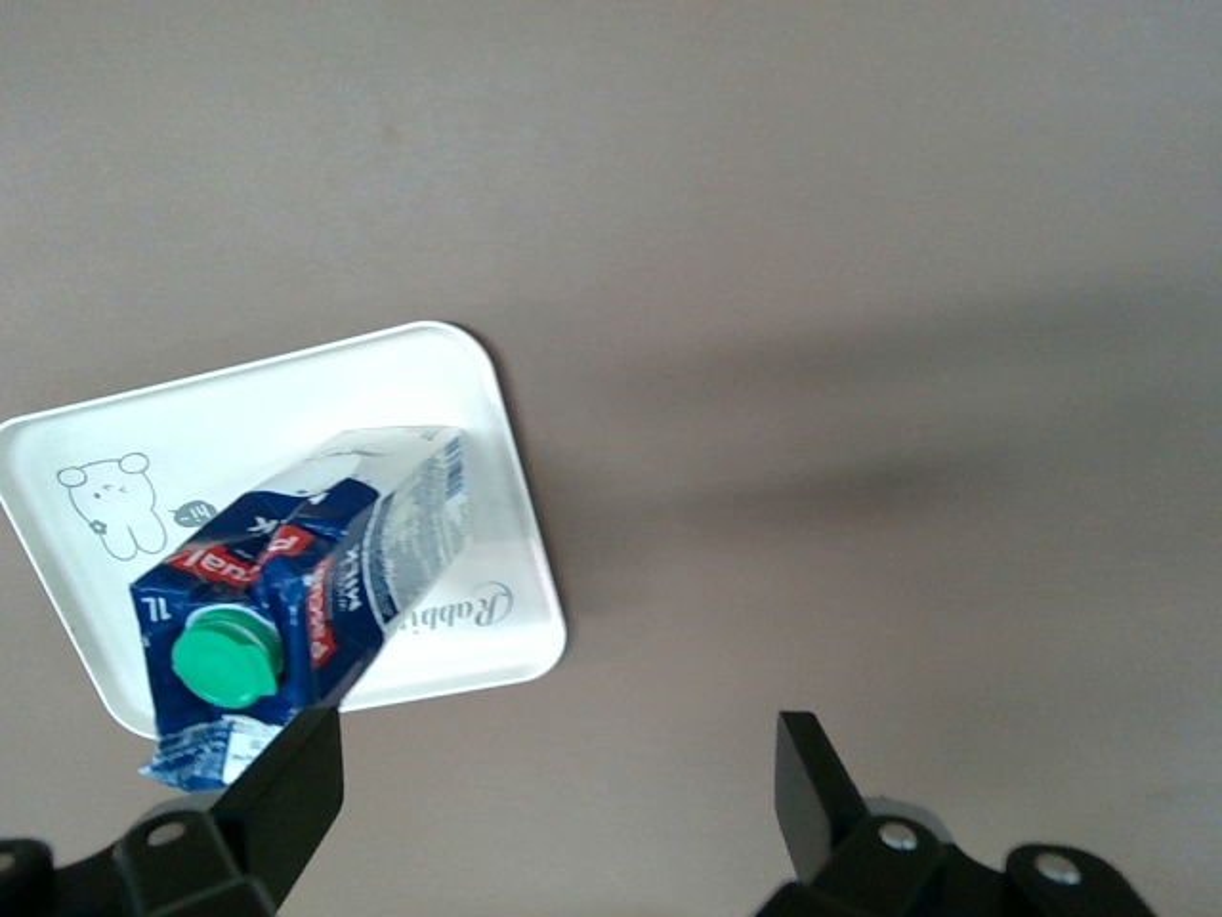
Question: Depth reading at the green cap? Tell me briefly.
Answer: Somewhere near 0.232 m.

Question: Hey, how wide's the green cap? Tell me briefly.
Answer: Somewhere near 0.033 m.

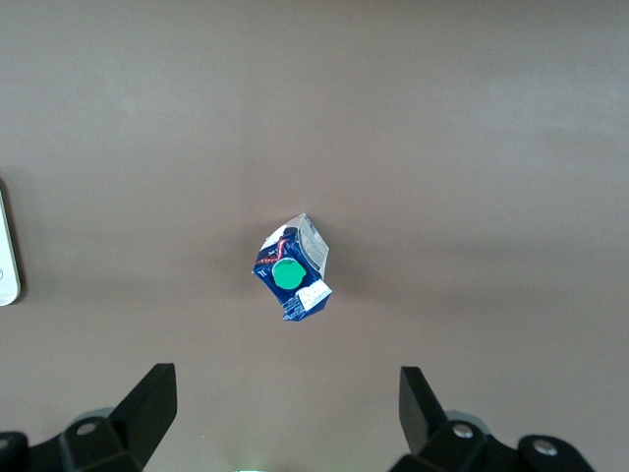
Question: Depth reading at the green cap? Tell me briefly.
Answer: Somewhere near 0.397 m.

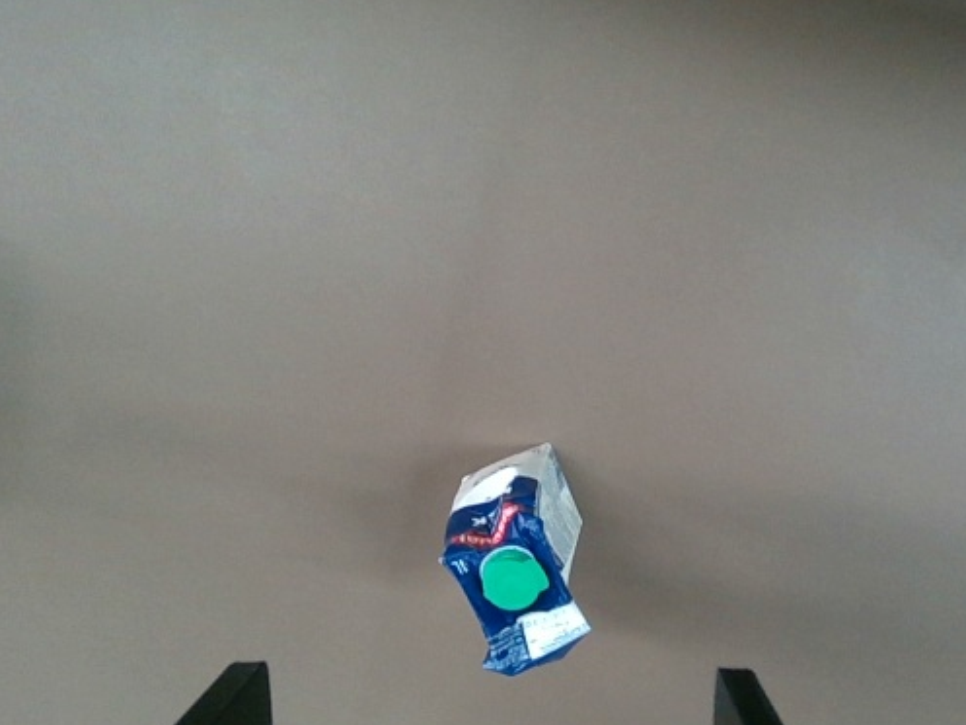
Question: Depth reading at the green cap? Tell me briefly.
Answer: Somewhere near 0.390 m.

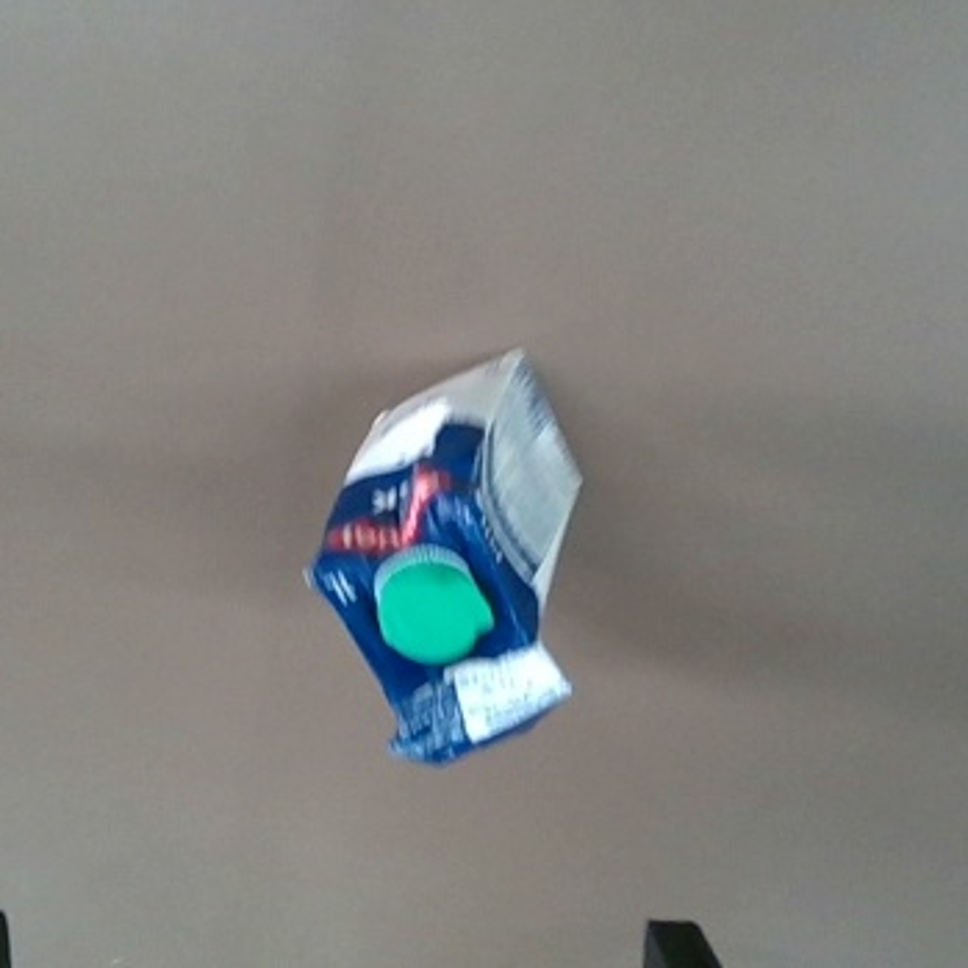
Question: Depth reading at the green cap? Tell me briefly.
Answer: Somewhere near 0.323 m.

